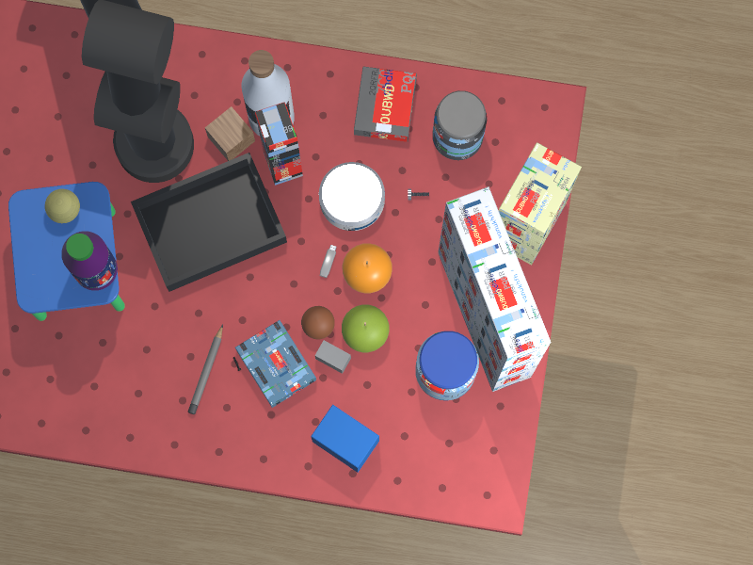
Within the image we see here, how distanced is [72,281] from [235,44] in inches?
15.81

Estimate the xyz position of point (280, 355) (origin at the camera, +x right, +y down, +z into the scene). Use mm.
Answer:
(-121, 92, 2339)

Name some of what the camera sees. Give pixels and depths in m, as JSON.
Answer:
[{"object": "can", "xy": [351, 196], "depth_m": 2.373}, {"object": "bottle", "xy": [264, 87], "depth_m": 2.249}]

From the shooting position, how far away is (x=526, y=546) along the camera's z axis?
315.6 cm

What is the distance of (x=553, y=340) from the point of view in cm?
322.7

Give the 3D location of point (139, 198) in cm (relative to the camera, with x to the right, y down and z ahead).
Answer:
(-30.4, -10.8, 237.2)

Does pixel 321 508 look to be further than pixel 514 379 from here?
Yes

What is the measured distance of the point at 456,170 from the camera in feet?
7.93

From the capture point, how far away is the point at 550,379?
321.3cm

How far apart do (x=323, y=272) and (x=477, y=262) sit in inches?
12.82

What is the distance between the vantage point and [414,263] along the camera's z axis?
2392mm

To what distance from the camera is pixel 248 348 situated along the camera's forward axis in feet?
7.68

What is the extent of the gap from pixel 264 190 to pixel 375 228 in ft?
0.50

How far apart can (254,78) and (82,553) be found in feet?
3.99

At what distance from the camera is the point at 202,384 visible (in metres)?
2.35

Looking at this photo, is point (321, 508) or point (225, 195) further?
point (321, 508)

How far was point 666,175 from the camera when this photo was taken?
3.29 metres
